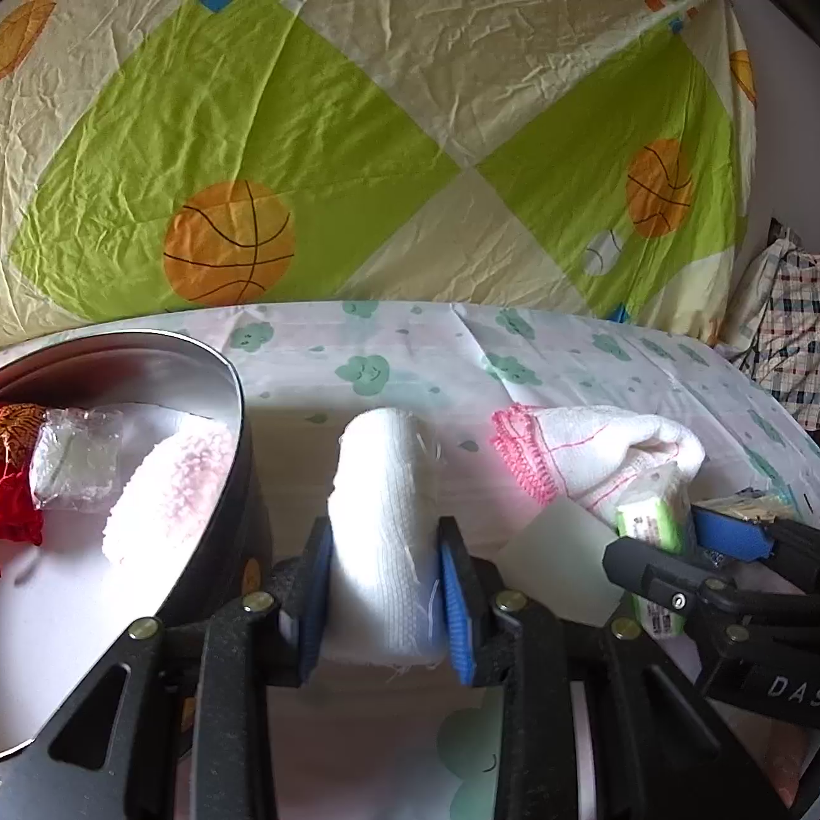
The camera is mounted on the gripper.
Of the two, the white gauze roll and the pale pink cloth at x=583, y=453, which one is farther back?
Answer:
The pale pink cloth.
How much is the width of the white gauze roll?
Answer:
1.1 inches.
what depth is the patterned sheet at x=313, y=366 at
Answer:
12.2 inches.
